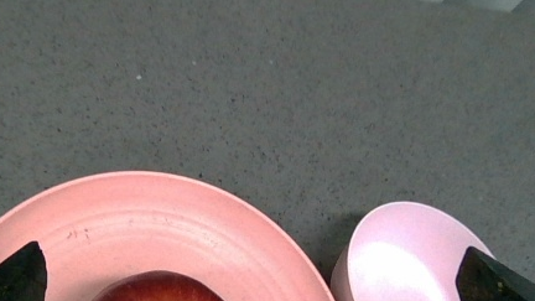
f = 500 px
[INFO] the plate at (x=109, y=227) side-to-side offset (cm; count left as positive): 6.5
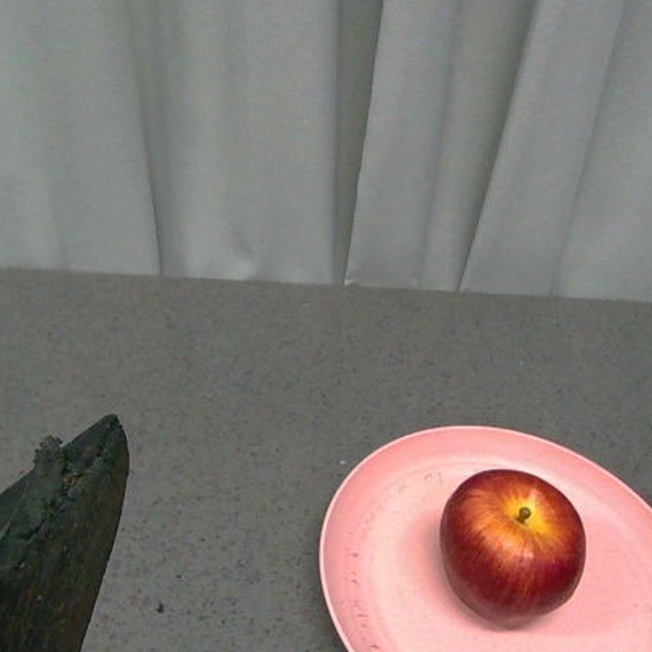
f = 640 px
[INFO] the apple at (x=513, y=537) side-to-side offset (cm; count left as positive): -8.8
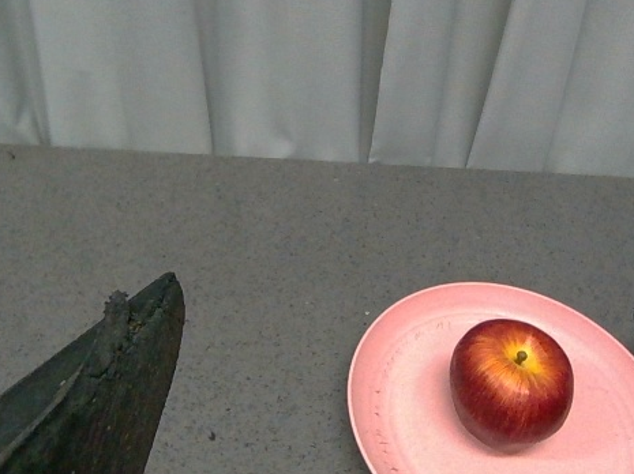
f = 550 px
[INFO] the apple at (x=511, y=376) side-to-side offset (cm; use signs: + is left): -8.8
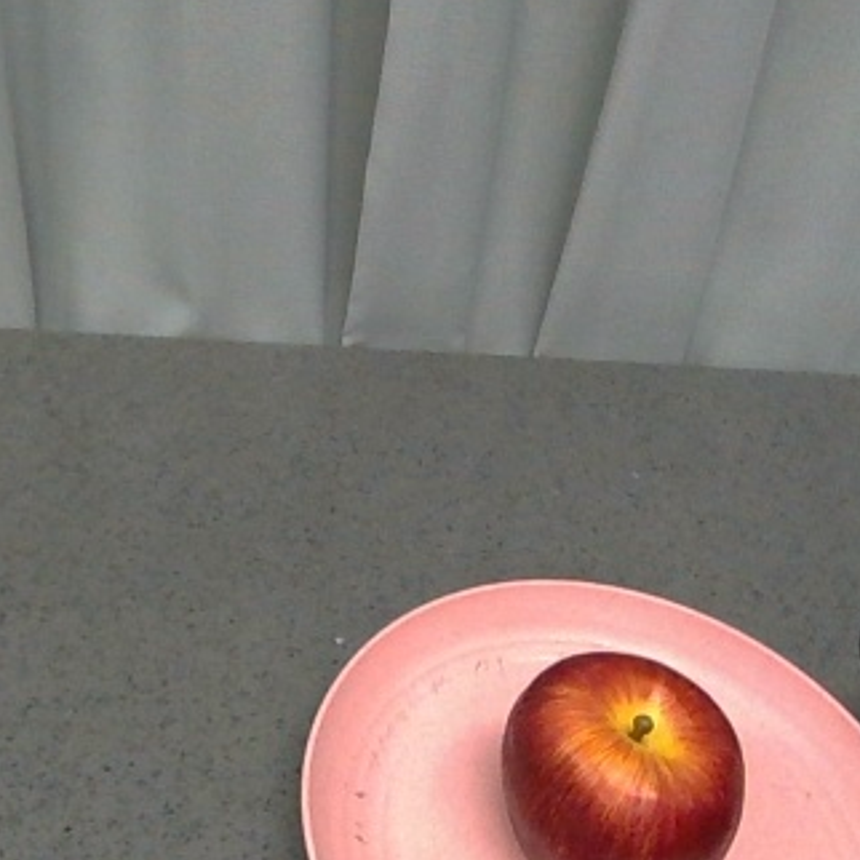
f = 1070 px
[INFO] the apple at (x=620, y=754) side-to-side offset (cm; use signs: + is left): -8.9
